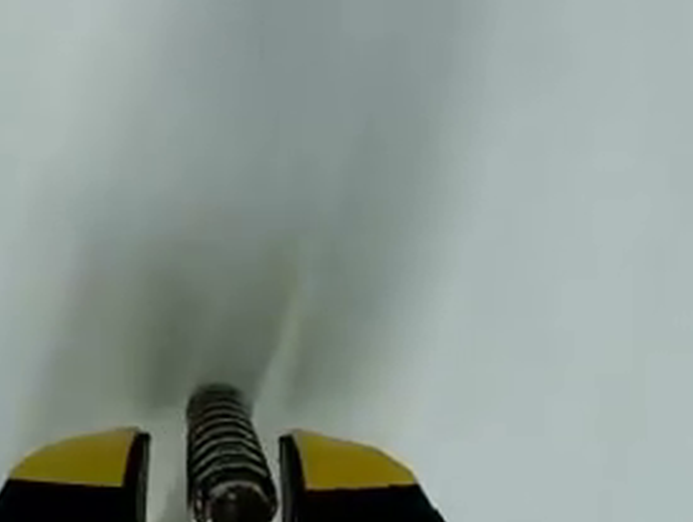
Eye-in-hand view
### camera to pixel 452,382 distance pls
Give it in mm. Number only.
157

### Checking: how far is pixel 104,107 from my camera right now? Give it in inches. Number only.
5.0

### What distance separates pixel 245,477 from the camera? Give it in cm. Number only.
8.9

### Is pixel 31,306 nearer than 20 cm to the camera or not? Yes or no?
yes

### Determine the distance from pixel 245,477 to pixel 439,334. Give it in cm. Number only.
8.1

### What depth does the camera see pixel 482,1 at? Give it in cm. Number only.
16.2

